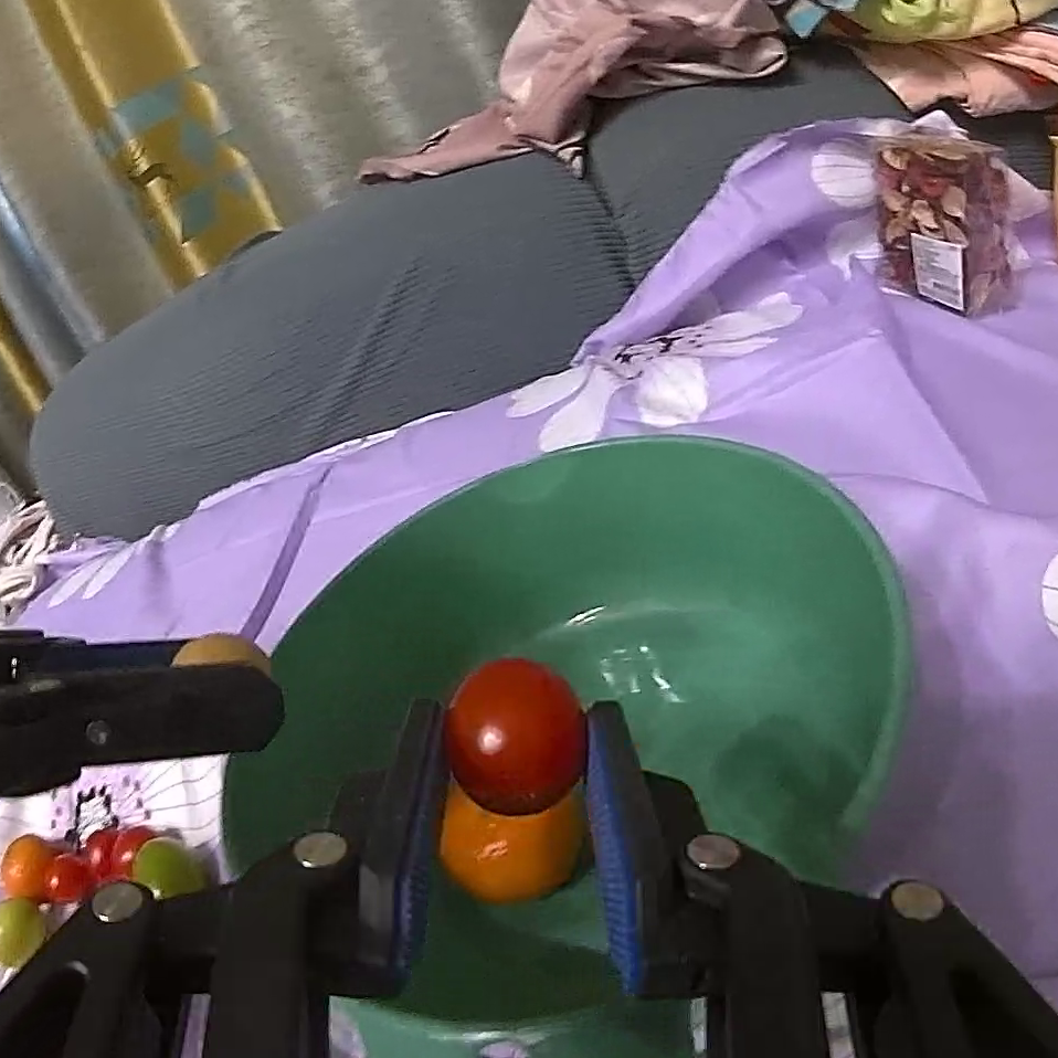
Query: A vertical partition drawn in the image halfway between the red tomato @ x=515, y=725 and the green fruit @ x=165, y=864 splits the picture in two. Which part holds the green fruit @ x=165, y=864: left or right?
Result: left
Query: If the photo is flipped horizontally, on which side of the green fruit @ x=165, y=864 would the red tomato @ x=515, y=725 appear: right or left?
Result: left
